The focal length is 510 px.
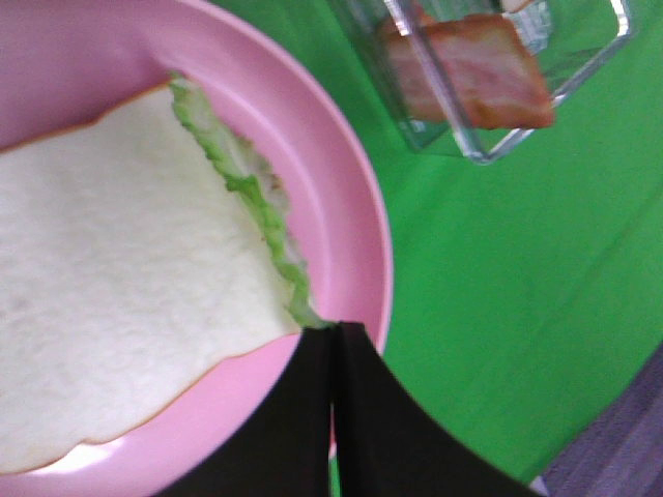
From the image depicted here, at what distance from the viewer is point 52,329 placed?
6.27 inches

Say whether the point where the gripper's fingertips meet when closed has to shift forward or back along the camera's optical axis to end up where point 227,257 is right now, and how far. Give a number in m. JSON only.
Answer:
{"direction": "forward", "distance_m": 0.064}

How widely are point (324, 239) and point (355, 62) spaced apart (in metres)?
0.086

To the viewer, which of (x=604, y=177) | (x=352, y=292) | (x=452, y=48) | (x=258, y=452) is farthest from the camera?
(x=604, y=177)

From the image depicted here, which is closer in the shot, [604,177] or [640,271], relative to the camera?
[604,177]

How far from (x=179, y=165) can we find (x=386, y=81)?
0.385 feet

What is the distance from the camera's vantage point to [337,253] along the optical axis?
0.740ft

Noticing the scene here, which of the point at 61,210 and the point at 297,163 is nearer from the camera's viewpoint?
the point at 61,210

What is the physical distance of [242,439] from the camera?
0.238ft

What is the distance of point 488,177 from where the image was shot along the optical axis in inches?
11.34

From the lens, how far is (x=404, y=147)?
0.259 meters

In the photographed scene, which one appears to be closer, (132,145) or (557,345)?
(132,145)

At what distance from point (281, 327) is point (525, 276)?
0.173 m

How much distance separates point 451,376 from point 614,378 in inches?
6.10

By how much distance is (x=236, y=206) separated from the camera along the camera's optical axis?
0.185 meters

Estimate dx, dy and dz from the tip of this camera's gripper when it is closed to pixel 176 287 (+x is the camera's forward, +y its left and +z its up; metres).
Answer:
(0.055, 0.052, 0.011)

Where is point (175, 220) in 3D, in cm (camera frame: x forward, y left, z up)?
(17.4, 5.2, 0.2)

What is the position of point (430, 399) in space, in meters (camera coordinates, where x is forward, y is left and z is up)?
(0.276, -0.054, -0.093)

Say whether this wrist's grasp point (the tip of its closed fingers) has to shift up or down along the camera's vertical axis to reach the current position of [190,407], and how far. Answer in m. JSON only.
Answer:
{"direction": "down", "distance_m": 0.042}

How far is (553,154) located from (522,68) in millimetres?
165

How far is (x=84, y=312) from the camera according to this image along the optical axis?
163 millimetres

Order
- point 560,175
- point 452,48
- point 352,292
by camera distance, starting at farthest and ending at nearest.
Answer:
1. point 560,175
2. point 352,292
3. point 452,48

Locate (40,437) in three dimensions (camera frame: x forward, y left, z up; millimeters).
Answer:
(164, 91, -67)

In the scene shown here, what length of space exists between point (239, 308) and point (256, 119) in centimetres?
7.3

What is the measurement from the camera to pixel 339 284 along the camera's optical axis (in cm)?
22.7

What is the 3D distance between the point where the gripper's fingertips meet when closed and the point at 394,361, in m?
0.151

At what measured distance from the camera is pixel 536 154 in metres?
0.306
